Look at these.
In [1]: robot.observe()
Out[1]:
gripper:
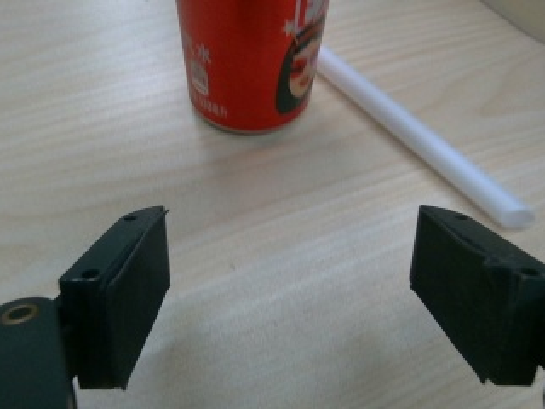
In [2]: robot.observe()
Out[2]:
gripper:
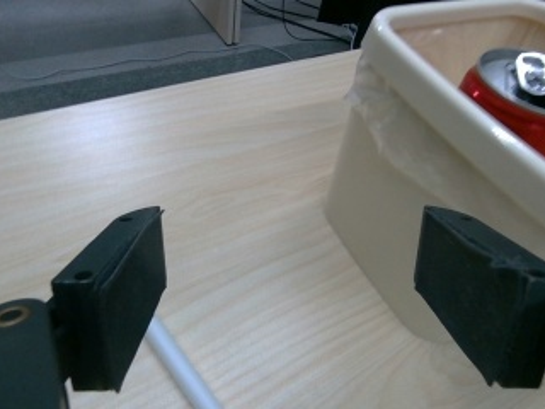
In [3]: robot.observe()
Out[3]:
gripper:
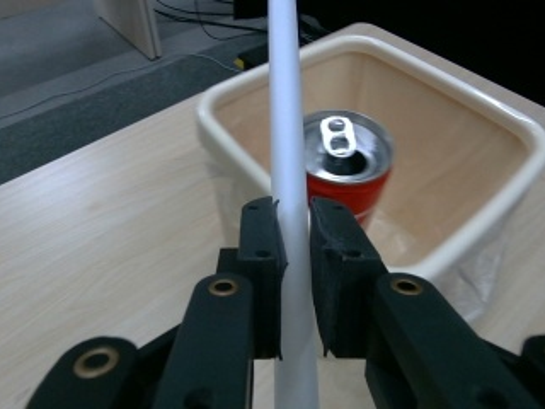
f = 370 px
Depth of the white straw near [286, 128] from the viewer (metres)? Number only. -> 0.116
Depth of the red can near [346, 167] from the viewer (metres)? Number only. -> 0.184
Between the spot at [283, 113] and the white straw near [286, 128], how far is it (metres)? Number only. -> 0.007
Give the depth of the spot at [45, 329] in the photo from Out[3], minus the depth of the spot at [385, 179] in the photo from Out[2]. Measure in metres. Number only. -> 0.057
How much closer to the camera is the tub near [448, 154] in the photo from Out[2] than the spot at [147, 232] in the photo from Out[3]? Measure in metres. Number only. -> 0.162
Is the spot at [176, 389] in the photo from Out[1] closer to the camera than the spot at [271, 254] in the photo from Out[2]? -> Yes
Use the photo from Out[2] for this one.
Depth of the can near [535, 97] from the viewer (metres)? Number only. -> 0.167
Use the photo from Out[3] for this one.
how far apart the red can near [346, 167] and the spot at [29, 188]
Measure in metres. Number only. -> 0.327
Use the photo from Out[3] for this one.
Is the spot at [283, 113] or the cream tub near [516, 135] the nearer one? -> spot at [283, 113]
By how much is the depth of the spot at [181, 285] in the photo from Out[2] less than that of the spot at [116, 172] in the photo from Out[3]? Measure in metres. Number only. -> 0.126
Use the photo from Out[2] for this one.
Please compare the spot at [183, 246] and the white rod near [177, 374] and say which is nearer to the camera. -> white rod near [177, 374]
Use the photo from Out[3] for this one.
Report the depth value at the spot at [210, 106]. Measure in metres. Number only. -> 0.206
